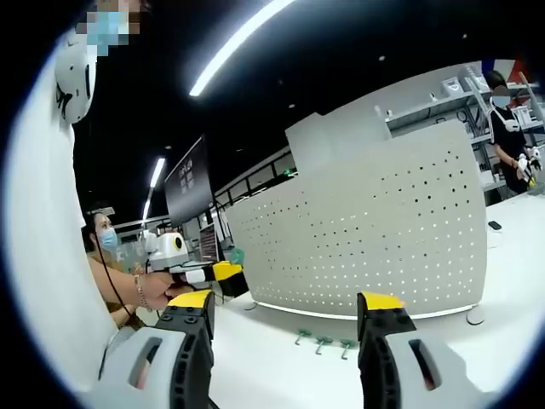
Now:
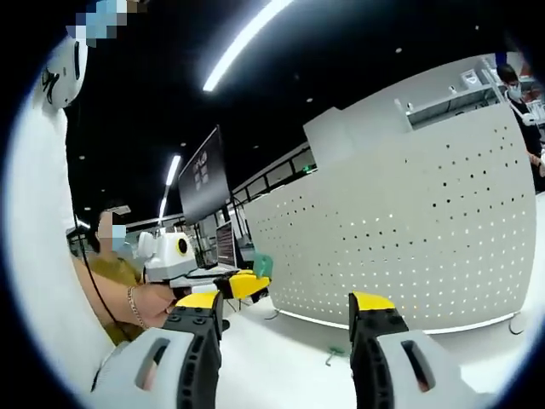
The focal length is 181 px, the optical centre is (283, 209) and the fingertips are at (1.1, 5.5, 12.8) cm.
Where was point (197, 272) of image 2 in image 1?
[189, 263]
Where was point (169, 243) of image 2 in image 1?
[168, 240]
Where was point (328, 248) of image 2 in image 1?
[305, 244]
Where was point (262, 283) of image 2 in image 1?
[235, 269]
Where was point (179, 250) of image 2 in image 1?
[176, 246]
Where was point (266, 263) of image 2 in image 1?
[239, 255]
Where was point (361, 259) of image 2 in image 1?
[335, 253]
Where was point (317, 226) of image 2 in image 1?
[296, 224]
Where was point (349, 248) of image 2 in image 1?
[325, 243]
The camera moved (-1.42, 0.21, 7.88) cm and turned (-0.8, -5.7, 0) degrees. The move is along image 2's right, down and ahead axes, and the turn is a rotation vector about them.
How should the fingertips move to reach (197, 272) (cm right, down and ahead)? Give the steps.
Match in image 1: (189, 263)
Lens distortion: too large to triangulate
Depth by eye ~ 24.3 cm
Right of the camera ~ -13.2 cm
Down from the camera ~ 9.6 cm
From the fingertips = (right, down, depth) - fingertips = (-13.2, 9.6, 24.3) - (1.1, 5.5, 12.8) = (-14.3, 4.1, 11.5) cm
Between the fingers? no
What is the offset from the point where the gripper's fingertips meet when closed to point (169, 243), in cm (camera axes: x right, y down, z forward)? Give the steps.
Match in image 1: (168, 240)
Lens distortion: too large to triangulate
Depth by eye ~ 20.8 cm
Right of the camera ~ -15.6 cm
Down from the camera ~ 4.6 cm
From the fingertips = (right, down, depth) - fingertips = (-15.6, 4.6, 20.8) - (1.1, 5.5, 12.8) = (-16.7, -0.9, 8.0) cm
Between the fingers? no
